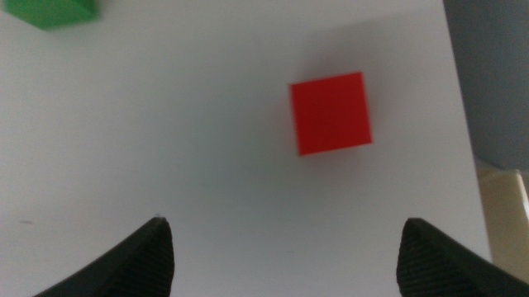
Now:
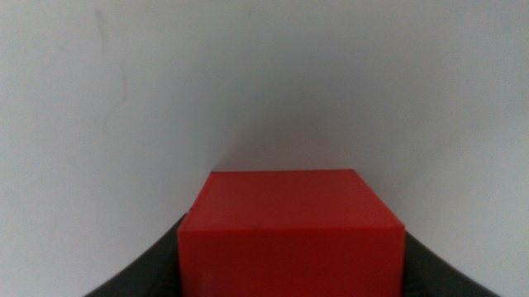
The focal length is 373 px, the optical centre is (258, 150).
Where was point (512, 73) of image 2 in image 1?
[426, 45]
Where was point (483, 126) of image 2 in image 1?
[417, 69]
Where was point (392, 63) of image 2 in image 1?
[373, 45]
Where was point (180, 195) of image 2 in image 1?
[285, 108]
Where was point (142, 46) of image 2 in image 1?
[269, 46]
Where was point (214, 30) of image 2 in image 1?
[298, 37]
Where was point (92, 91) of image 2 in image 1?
[249, 66]
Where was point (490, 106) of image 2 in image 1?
[418, 60]
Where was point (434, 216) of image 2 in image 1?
[400, 111]
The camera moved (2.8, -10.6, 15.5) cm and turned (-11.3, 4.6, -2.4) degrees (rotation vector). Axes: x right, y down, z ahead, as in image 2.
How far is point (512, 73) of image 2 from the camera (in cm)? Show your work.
Match in image 1: (426, 45)
Lens distortion: small
With the camera's turn undone = (426, 45) rotated by (11.3, -4.6, 2.4) degrees = (408, -28)
Parallax in x = 408 − 512 = -104 px
Pixels from centre = 408 − 258 = 150 px
Depth = (focal length × move right − pixels from centre × move ahead) ÷ parallax = (373 × 2.8 − 150 × 15.5) ÷ (-104) = (1044.4 − 2325) ÷ (-104) = -1280.6 ÷ (-104) = 12.3 cm
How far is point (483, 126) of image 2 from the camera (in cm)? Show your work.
Match in image 1: (417, 69)
Lens distortion: small
With the camera's turn undone = (417, 69) rotated by (11.3, -4.6, 2.4) degrees = (396, -2)
Parallax in y = -2 − 126 = -128 px
Pixels from centre = -2 − 150 = -152 px
Depth = (focal length × move down − pixels from centre × move ahead) ÷ parallax = (373 × (-10.6) − (-152) × 15.5) ÷ (-128) = (-3953.8 − (-2356)) ÷ (-128) = -1597.8 ÷ (-128) = 12.5 cm
